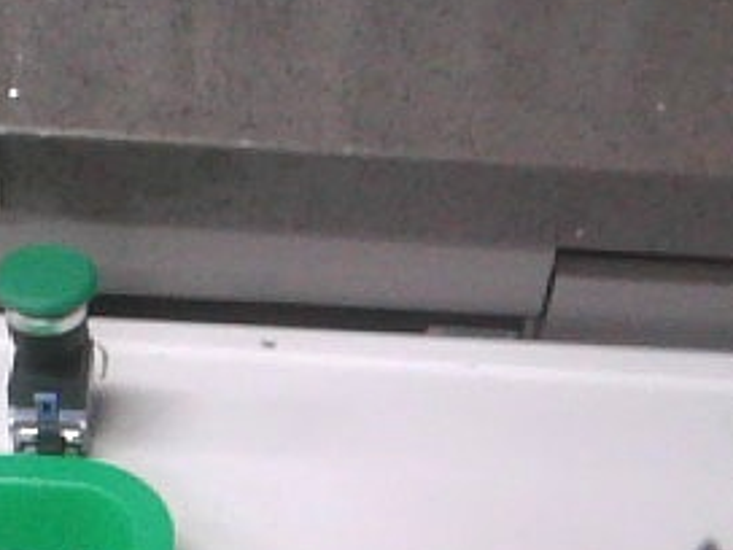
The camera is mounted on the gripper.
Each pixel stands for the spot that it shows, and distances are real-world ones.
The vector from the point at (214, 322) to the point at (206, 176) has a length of 3.3 inches.
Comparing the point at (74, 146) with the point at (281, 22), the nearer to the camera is the point at (74, 146).
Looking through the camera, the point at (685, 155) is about 21.0 inches away.
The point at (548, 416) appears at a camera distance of 21.4 inches.
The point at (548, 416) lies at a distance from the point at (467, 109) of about 5.0 inches.
